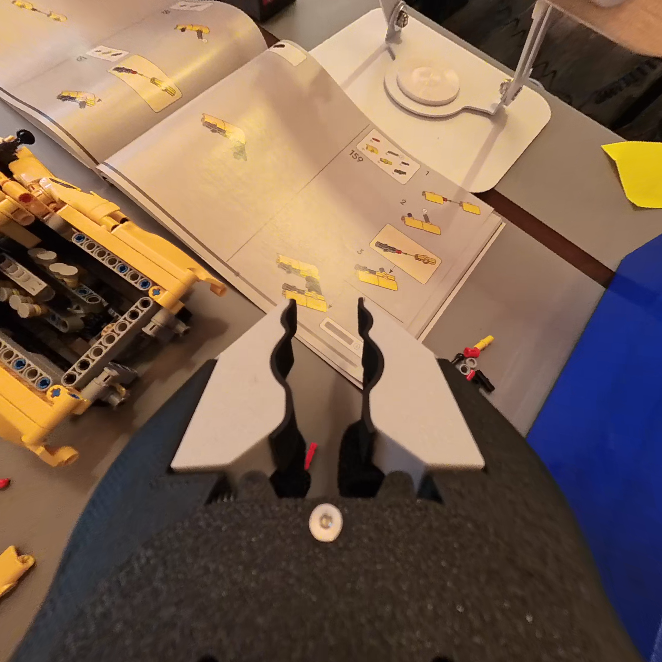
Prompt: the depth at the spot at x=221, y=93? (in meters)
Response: Maybe 0.217 m.

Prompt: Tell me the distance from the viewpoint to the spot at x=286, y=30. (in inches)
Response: The spot at x=286, y=30 sits about 11.4 in away.

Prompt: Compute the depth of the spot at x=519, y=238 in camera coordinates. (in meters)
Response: Roughly 0.236 m.

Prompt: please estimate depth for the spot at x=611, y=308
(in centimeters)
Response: Roughly 20.0 cm.

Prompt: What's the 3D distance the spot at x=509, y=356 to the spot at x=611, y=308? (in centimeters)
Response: It comes to 8.0 cm.

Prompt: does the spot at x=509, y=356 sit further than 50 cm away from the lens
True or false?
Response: False

